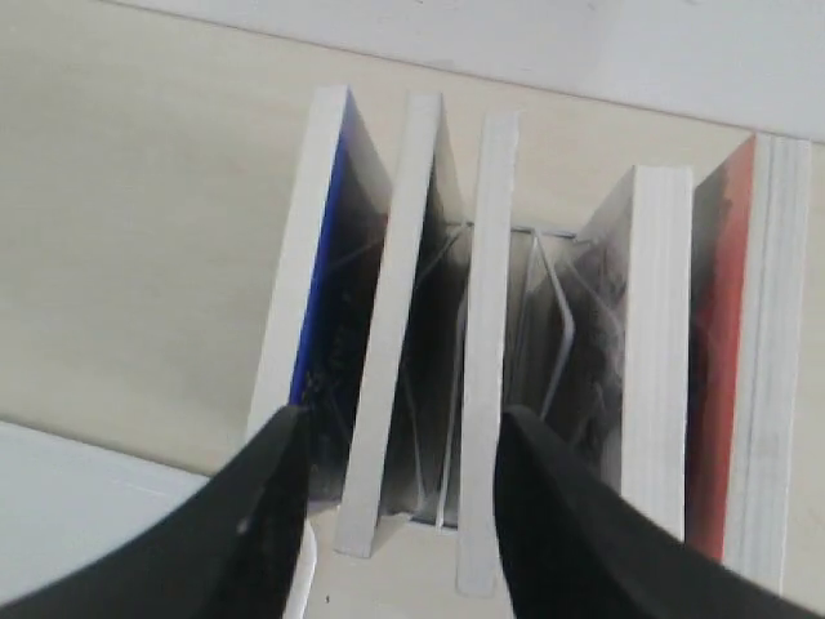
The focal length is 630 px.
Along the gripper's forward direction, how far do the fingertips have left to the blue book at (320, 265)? 3.8 inches.
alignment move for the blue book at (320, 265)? Left: 1.1 inches, up: 0.2 inches.
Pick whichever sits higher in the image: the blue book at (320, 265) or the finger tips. The blue book at (320, 265).
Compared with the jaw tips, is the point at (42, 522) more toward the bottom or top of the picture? Bottom.
